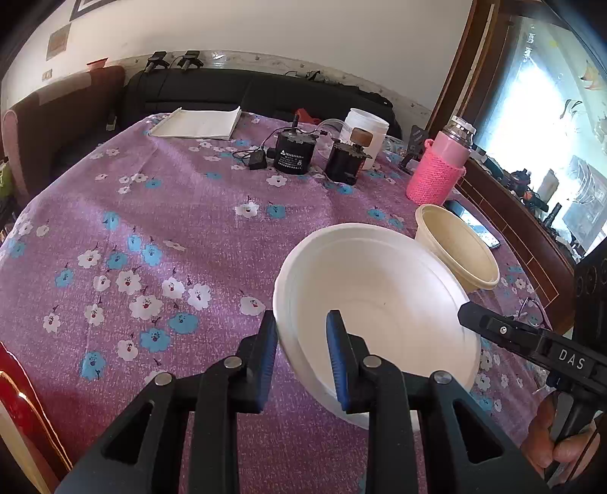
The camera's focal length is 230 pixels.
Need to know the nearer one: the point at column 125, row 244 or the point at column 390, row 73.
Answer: The point at column 125, row 244.
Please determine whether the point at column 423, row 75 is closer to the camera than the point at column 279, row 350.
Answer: No.
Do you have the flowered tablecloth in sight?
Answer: Yes.
